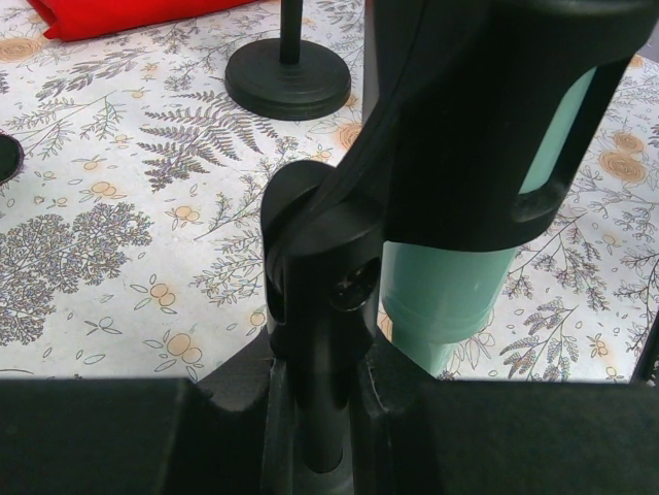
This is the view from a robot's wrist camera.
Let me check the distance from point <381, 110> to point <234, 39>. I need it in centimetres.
41.5 centimetres

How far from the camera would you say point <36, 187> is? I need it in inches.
11.4 inches

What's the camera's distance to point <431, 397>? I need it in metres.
0.037 metres

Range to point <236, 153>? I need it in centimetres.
33.0 centimetres

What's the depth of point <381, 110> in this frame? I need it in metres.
0.073 metres

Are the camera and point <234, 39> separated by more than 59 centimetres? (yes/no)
No

